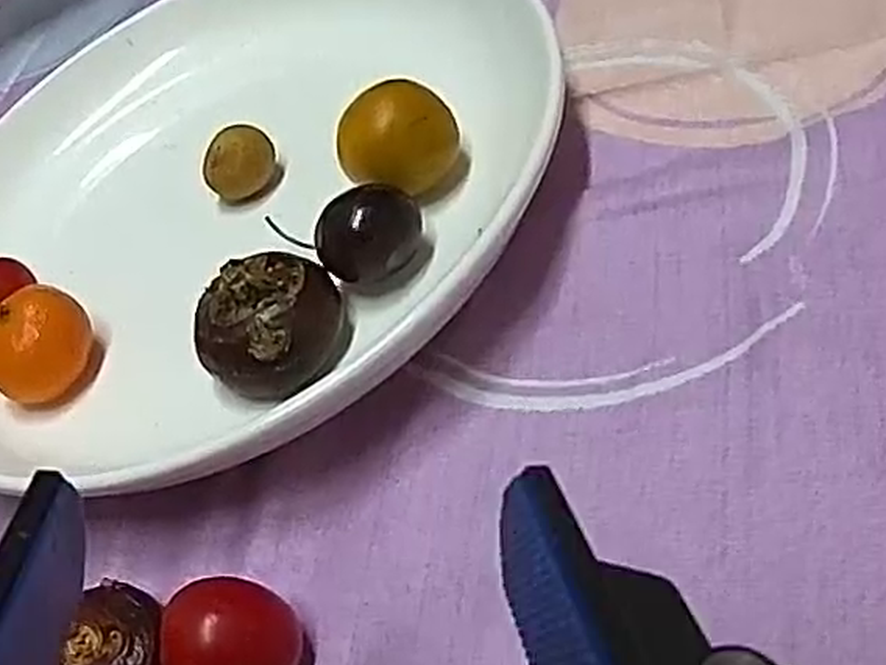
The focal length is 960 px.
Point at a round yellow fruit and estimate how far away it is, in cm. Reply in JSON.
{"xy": [393, 135], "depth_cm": 27.9}
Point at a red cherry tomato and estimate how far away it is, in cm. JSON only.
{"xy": [230, 642], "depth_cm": 19.7}
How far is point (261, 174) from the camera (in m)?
0.327
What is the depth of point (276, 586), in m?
0.229
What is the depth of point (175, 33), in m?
0.414
